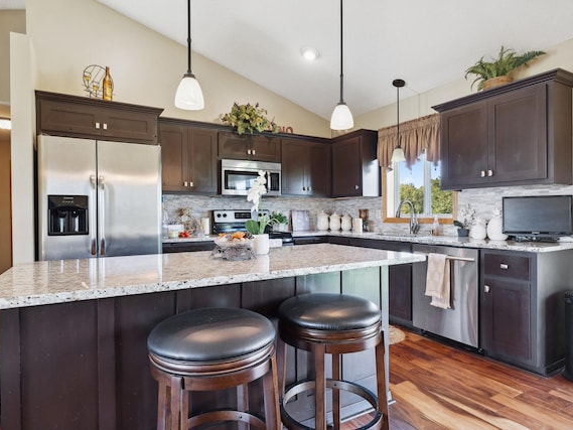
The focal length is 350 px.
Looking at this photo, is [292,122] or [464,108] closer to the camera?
[464,108]

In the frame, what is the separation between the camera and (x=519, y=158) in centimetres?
280

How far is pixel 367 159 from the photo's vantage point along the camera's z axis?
4.39m

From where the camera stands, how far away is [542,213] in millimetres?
2874

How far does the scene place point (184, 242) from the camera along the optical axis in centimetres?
360

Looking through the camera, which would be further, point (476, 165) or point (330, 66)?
point (330, 66)

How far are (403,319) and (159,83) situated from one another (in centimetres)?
374

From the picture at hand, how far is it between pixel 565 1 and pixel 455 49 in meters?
0.81

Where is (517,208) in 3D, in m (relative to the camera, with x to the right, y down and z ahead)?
(1.98, -0.05, 3.02)

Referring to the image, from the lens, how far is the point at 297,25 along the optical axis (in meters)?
3.38

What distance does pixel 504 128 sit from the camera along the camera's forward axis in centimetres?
288

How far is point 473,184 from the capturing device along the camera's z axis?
313cm

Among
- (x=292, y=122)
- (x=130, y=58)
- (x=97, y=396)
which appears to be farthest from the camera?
(x=292, y=122)

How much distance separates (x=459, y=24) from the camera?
113 inches

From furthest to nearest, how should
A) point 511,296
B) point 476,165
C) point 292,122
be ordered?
point 292,122
point 476,165
point 511,296

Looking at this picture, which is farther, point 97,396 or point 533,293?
point 533,293

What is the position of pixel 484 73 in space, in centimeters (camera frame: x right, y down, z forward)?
(172, -123, 304)

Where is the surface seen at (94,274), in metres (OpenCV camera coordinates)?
(-0.79, 0.24, 1.42)

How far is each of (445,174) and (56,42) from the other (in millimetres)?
4062

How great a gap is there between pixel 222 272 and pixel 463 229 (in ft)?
9.17

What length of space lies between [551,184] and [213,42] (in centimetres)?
360

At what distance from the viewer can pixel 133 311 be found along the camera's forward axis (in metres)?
1.40

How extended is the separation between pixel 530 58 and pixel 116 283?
3.44m
